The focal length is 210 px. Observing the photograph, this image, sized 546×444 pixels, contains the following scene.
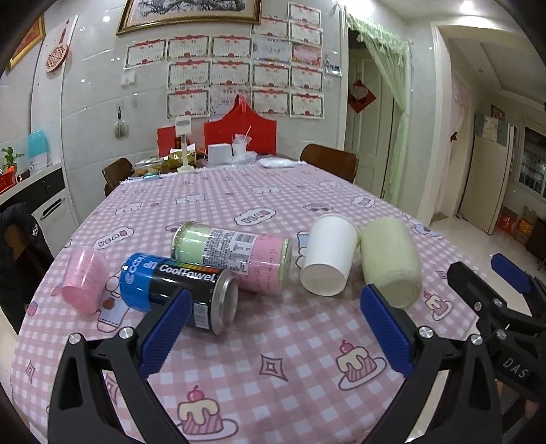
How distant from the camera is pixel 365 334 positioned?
0.19m

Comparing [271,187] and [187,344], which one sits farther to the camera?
[271,187]

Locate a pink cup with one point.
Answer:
[87,278]

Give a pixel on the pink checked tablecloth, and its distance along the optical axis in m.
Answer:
(273, 342), 0.182 m

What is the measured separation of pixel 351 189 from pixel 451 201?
2.92m

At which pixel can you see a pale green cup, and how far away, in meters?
(391, 263), 0.192 meters

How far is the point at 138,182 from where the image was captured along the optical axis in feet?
2.19

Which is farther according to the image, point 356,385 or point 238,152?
point 238,152

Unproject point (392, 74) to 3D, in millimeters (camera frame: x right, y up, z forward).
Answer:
(1114, 1446, 1348)

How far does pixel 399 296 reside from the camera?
0.617ft

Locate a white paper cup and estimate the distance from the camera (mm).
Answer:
(329, 254), 222 mm

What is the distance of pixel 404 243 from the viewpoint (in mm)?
213

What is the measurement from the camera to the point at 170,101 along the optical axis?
1.00 meters

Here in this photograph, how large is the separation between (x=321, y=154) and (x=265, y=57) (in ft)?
2.63

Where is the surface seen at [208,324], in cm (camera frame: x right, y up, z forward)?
(-5.5, -8.0, 15.7)

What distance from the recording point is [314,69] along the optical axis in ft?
3.91

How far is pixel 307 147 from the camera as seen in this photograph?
1151 millimetres

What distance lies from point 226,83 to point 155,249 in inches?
47.70

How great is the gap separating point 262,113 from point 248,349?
4.529 feet

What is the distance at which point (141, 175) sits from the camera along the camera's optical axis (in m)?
0.76

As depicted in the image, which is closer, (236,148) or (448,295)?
(448,295)
